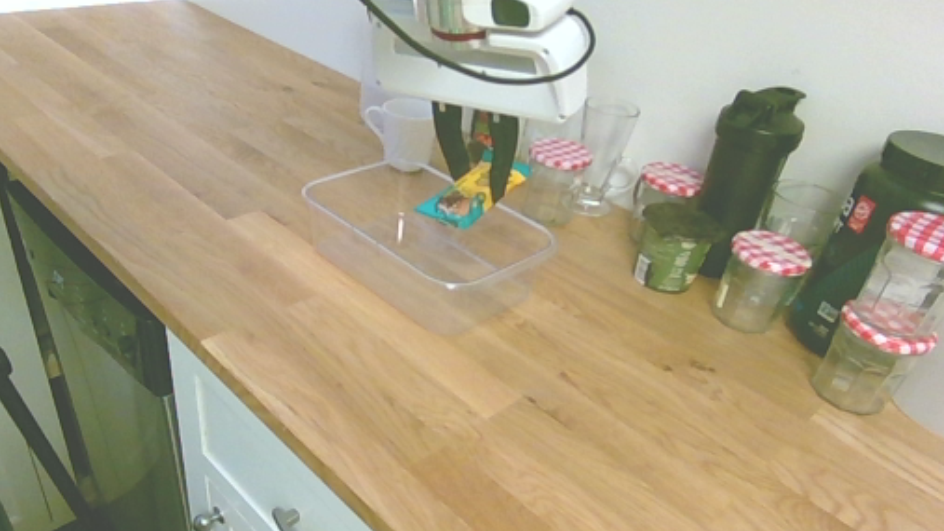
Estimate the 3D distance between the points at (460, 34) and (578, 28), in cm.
9.2
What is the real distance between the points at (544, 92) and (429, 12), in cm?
11.1
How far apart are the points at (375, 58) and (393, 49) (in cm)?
2.5
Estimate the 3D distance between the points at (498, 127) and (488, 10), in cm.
11.2
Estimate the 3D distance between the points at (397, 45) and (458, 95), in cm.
7.3
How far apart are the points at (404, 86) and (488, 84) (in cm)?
9.1
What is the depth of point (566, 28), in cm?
55.6
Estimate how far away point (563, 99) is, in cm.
57.0
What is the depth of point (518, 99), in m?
0.60
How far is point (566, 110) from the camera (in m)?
0.58
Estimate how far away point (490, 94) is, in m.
0.61
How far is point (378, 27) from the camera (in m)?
0.64
